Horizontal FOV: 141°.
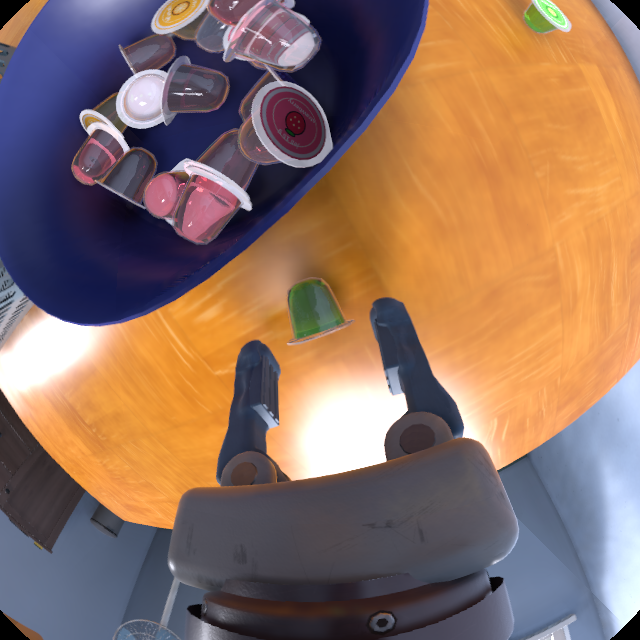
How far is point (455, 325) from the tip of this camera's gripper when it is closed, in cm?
8.1

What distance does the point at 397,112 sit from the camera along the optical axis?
9.5cm

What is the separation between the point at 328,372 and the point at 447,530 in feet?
0.417

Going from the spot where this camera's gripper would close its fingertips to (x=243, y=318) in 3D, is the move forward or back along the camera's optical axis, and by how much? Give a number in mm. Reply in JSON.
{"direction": "forward", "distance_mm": 20}

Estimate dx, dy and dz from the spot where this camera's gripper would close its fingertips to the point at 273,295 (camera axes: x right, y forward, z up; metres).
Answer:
(-0.026, 0.014, 0.022)

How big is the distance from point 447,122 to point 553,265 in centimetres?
11.2

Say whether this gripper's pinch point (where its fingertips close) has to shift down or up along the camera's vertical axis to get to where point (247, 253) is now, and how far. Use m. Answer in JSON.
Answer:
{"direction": "up", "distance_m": 0.044}

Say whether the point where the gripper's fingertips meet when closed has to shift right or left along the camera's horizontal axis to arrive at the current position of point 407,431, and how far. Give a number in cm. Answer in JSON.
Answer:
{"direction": "right", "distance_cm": 2.2}

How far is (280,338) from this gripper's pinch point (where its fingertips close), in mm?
34

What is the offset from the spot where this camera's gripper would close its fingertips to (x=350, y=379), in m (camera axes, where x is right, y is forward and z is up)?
(0.018, 0.033, -0.027)

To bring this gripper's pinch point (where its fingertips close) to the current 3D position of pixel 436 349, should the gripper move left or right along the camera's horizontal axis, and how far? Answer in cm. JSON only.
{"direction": "right", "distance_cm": 6.9}

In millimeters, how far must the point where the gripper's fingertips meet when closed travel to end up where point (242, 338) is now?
53

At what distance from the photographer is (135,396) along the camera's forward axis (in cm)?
17.6

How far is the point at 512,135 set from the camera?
0.091 m

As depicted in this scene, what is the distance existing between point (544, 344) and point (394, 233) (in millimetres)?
143

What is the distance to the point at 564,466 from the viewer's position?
1.677 ft

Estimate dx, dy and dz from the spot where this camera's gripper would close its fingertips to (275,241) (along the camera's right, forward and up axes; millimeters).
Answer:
(-23, 2, 49)

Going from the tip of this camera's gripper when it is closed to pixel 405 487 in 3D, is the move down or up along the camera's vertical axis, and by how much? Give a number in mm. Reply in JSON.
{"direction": "down", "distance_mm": 20}

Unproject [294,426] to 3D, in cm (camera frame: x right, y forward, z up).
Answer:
(-1.8, 17.4, -7.6)

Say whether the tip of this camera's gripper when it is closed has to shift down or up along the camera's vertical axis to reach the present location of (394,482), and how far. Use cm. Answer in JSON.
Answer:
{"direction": "down", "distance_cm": 1.9}
